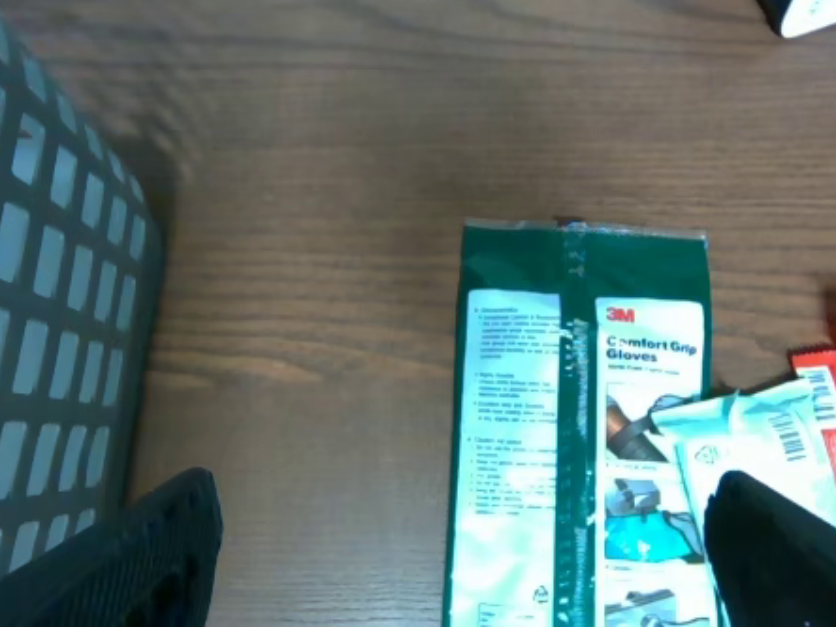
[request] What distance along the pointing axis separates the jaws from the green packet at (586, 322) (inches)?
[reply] 8.5in along the approach axis.
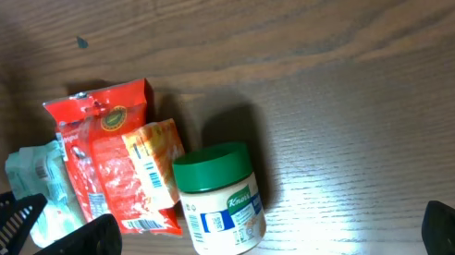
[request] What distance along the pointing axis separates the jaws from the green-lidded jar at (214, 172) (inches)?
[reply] 4.9in along the approach axis.
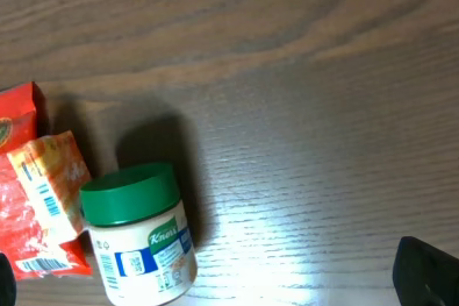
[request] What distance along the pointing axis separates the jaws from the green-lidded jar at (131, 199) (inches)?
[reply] 4.9in along the approach axis.
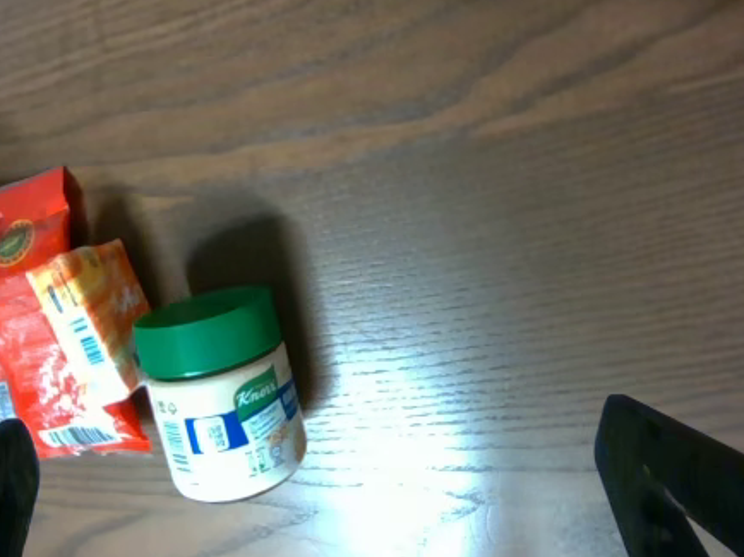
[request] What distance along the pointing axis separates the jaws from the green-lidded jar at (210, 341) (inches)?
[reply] 4.9in along the approach axis.
